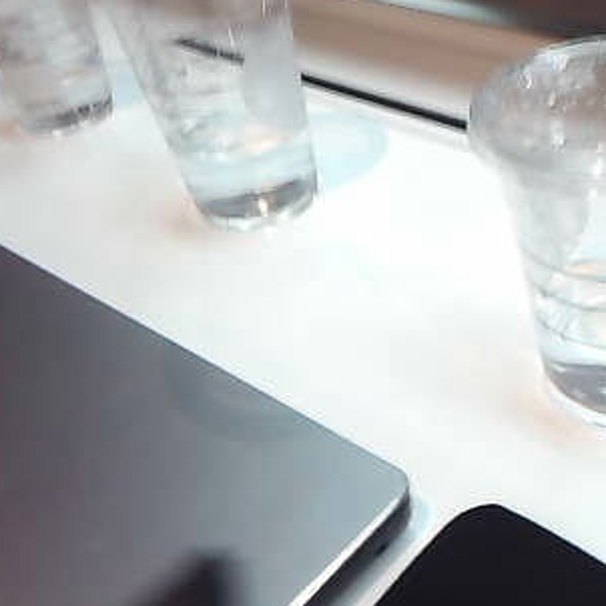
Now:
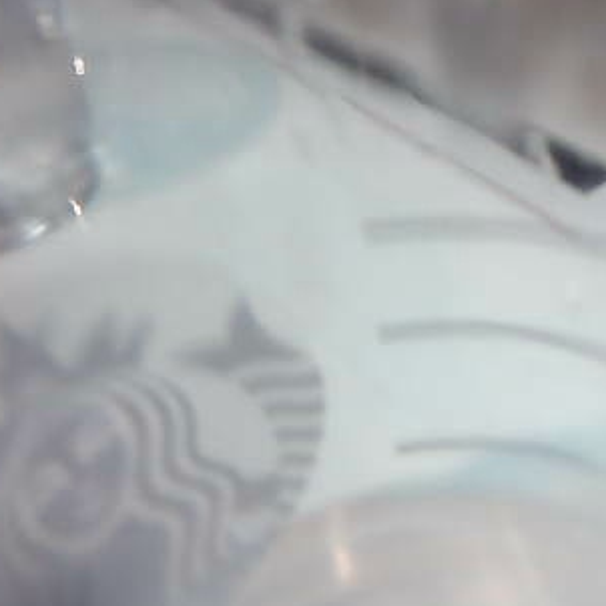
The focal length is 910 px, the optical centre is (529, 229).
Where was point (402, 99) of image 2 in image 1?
[461, 132]
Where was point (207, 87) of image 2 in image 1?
[351, 138]
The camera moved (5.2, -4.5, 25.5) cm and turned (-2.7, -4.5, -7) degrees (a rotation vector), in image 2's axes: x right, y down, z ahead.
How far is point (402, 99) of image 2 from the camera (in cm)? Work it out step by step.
Same point in image 1: (461, 132)
Lens distortion: small
Corrected for the turn = (461, 132) rotated by (2.7, 4.5, 7) degrees = (547, 85)
Parallax in x = 547 − 402 = 145 px
Pixels from centre = 547 − 529 = 18 px
Depth = (focal length × move right − pixels from centre × move ahead) ÷ parallax = (910 × 5.2 − 18 × 25.5) ÷ 145 = (4732 − 459) ÷ 145 = 4273 ÷ 145 = 29.5 cm
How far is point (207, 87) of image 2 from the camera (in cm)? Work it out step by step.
Same point in image 1: (351, 138)
Lens distortion: small
Corrected for the turn = (351, 138) rotated by (2.7, 4.5, 7) degrees = (438, 79)
Parallax in x = 438 − 207 = 231 px
Pixels from centre = 438 − 529 = -91 px
Depth = (focal length × move right − pixels from centre × move ahead) ÷ parallax = (910 × 5.2 − (-91) × 25.5) ÷ 231 = (4732 − (-2320.5)) ÷ 231 = 7052.5 ÷ 231 = 30.5 cm
